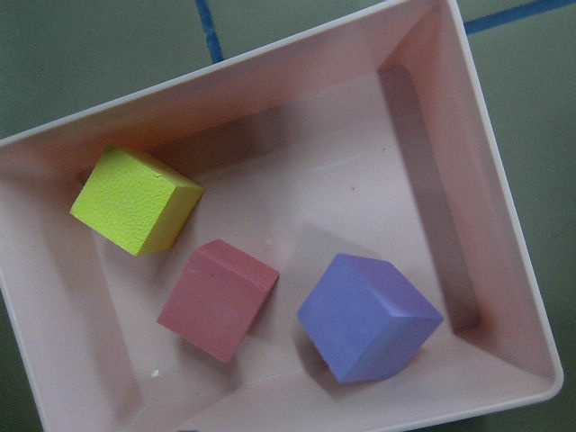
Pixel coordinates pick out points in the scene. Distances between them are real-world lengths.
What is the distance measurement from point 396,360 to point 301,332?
0.091m

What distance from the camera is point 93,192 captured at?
30.9cm

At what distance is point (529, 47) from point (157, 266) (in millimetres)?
355

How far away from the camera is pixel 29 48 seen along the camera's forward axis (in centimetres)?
37.6

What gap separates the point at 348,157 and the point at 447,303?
14.4 centimetres

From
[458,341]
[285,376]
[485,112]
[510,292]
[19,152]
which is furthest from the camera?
[285,376]

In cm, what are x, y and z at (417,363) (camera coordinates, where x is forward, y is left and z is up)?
(31.5, -9.7, -11.3)

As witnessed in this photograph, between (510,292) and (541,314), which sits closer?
(541,314)

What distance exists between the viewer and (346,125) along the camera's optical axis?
342 millimetres

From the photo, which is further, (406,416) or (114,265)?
(114,265)

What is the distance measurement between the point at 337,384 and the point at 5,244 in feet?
0.857

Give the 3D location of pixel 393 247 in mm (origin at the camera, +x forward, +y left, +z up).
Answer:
(342, -86, -27)

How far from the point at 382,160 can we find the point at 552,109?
0.444ft

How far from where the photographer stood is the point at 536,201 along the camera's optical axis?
0.328 m

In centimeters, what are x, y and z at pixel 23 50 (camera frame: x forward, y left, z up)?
(37.7, 24.1, 14.9)

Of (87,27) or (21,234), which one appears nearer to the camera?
(21,234)

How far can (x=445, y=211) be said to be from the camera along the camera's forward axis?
336 mm

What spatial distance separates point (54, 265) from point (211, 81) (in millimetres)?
192

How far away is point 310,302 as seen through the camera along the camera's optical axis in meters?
0.293

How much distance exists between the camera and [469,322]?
33.8 cm

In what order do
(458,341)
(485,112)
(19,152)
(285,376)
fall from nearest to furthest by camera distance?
(485,112)
(19,152)
(458,341)
(285,376)

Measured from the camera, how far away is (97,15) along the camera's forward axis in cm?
36.6

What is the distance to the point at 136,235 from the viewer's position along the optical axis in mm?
305
